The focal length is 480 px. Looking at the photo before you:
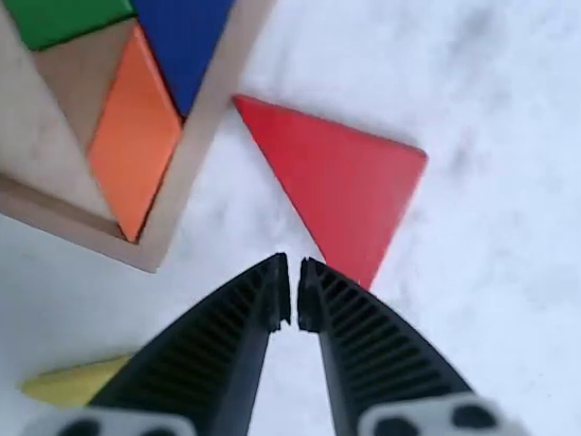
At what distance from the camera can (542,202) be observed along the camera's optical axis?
0.172m

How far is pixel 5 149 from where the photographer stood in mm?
171

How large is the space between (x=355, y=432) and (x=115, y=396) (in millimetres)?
42

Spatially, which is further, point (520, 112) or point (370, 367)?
point (520, 112)

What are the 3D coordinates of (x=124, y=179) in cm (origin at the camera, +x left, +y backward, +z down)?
(5.6, -16.4, -1.3)

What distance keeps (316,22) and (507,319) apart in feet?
0.456

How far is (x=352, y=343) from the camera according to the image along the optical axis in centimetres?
10.0

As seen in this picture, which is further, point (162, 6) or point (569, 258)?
point (569, 258)

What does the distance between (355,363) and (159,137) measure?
100 mm

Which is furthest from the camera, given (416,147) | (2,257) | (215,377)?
(2,257)

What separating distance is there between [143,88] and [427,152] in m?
0.096

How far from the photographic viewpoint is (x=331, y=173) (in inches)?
6.40

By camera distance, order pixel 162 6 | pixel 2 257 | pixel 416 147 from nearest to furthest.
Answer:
pixel 162 6 < pixel 416 147 < pixel 2 257

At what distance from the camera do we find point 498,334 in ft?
0.647

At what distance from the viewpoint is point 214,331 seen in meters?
0.103

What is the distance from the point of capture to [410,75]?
0.155 meters

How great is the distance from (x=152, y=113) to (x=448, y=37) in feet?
0.319

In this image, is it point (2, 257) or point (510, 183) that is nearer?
point (510, 183)

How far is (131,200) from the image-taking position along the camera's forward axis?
0.168 m

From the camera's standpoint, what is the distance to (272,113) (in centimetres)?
15.6

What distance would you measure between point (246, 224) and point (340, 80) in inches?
2.49

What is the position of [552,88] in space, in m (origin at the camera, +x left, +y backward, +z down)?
(-0.088, -0.155, -0.043)

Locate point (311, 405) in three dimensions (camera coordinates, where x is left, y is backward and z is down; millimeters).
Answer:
(-10, -217, 85)
